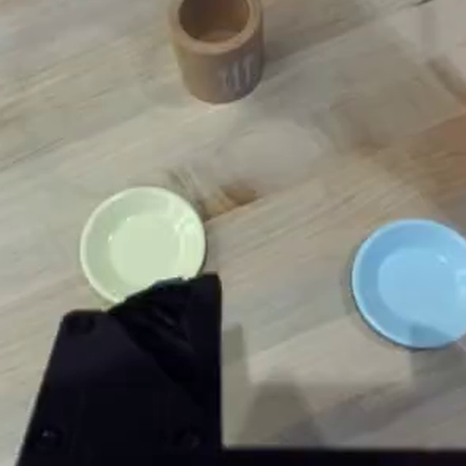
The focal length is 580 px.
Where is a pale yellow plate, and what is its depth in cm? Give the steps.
Location: (141, 238)
Edges: (81, 259), (199, 219)
Span in the image = √((199 − 81)² + (259 − 219)²) = 125 px
True span ≈ 7.9 cm
Depth = focal length × true span ÷ span in the image = 580 × 7.9 ÷ 125 = 36.7 cm
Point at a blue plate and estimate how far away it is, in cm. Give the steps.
Location: (416, 268)
Edges: (419, 221), (419, 347)
Span in the image = 347 − 221 = 126 px
True span ≈ 7.7 cm
Depth = focal length × true span ÷ span in the image = 580 × 7.7 ÷ 126 = 35.4 cm
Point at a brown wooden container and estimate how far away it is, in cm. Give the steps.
Location: (216, 13)
Edges: (171, 40), (262, 40)
Span in the image = 262 − 171 = 91 px
True span ≈ 5.6 cm
Depth = focal length × true span ÷ span in the image = 580 × 5.6 ÷ 91 = 35.7 cm
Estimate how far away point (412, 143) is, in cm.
38.2
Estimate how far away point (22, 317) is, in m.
0.367
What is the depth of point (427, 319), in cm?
34.4
